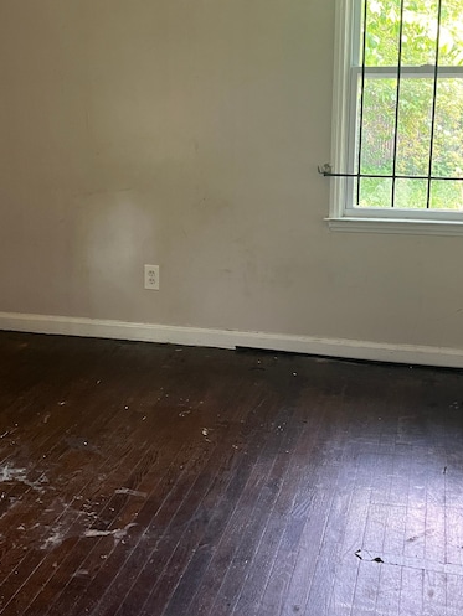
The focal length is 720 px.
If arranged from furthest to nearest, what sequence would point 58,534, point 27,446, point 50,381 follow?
point 50,381
point 27,446
point 58,534

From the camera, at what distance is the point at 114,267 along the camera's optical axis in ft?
12.1

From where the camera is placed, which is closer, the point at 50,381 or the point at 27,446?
the point at 27,446

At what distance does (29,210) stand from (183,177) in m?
0.86

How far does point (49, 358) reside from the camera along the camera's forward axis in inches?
140

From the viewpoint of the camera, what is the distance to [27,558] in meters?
2.11

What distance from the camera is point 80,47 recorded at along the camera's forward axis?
3.37 m

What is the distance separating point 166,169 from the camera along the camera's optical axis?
11.4ft

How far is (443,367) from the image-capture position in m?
3.39

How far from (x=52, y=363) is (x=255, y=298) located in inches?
40.3

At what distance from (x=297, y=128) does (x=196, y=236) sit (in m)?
0.72

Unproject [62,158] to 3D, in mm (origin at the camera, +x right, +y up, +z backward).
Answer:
(-850, 756, -3565)

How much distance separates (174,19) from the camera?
324 centimetres

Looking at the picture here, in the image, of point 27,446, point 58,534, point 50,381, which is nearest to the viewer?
point 58,534

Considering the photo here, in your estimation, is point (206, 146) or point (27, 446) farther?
point (206, 146)

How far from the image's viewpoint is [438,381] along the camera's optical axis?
10.7 feet

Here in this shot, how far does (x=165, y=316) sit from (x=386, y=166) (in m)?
1.32

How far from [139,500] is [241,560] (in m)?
0.43

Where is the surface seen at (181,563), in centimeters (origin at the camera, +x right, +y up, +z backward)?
(-14, -71, -210)

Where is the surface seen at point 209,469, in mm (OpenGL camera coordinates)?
(-79, -556, -2574)

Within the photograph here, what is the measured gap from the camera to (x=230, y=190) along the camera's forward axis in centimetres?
342

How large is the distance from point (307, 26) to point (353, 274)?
3.77 feet

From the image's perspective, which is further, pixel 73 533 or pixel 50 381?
pixel 50 381
